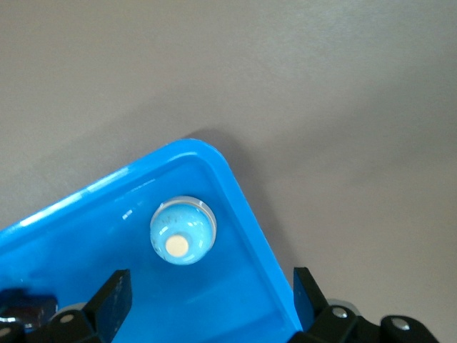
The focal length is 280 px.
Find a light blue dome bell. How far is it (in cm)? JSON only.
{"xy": [183, 221], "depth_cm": 24.6}
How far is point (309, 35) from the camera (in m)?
0.24
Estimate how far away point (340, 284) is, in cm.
29.7
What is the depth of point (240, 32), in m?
0.24
